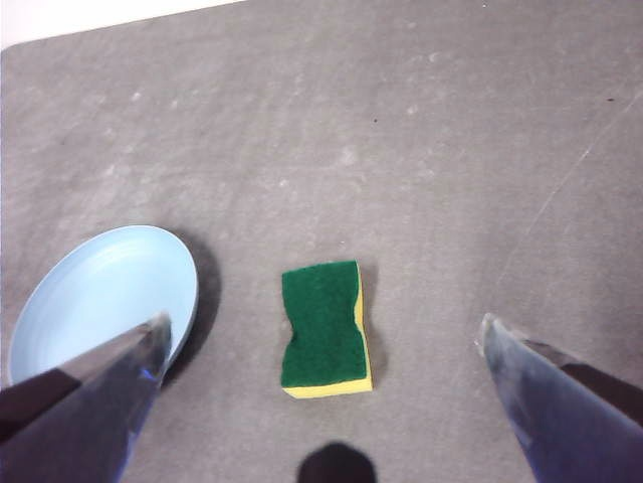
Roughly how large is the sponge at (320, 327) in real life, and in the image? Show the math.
Actual size ≈ 10.2 cm
Opposite edges: (314, 266), (327, 394)
Size in the image = √((327 − 314)² + (394 − 266)²) = 129 px
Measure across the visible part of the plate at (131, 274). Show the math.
Actual size ≈ 17.6 cm
Opposite edges: (22, 310), (197, 289)
Size in the image = √((197 − 22)² + (310 − 289)²) = 176 px
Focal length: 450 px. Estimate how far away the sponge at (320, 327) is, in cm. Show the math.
Depth = focal length × actual size ÷ size in the image = 450 × 10.2 ÷ 129 = 35.6 cm
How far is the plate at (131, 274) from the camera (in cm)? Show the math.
Depth = focal length × actual size ÷ size in the image = 450 × 17.6 ÷ 176 = 45.0 cm
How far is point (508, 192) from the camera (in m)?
0.402
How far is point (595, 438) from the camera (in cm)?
8.7
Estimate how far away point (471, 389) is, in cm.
32.8
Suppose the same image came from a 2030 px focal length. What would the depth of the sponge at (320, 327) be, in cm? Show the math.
Depth = focal length × actual size ÷ size in the image = 2030 × 10.2 ÷ 129 = 160.5 cm
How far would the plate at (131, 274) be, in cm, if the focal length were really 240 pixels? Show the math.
Depth = focal length × actual size ÷ size in the image = 240 × 17.6 ÷ 176 = 24.0 cm
